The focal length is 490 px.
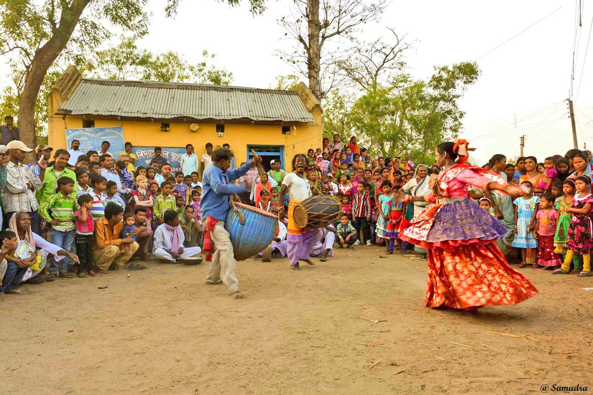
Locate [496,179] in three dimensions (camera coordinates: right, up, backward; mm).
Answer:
(1874, 173, -4559)

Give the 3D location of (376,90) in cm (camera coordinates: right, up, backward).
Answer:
(366, 492, -2225)

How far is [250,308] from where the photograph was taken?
17.6 ft

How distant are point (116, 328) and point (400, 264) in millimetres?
5446

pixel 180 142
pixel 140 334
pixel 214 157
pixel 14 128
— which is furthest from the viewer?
pixel 180 142

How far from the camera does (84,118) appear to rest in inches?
639

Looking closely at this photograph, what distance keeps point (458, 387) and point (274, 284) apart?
3.86 metres

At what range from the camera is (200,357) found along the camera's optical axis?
3.84 m

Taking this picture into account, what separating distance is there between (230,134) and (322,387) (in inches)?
596

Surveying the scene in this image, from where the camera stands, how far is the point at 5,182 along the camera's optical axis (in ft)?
22.0

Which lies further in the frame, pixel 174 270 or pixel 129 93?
pixel 129 93

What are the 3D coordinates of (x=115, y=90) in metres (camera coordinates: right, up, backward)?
(-6.68, 3.95, -17.86)

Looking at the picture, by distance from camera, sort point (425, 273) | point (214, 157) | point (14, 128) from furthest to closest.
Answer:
point (14, 128) > point (425, 273) > point (214, 157)

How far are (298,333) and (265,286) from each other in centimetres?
236

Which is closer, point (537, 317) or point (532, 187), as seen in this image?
point (537, 317)

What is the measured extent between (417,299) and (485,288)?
112 cm

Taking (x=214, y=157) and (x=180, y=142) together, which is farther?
(x=180, y=142)

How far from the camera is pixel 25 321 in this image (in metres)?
5.06

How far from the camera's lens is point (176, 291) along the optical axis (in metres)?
6.46

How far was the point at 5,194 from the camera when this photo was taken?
22.3ft

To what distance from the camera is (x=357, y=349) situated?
392cm

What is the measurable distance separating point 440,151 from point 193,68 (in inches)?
1110

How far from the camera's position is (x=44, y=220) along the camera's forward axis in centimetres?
788
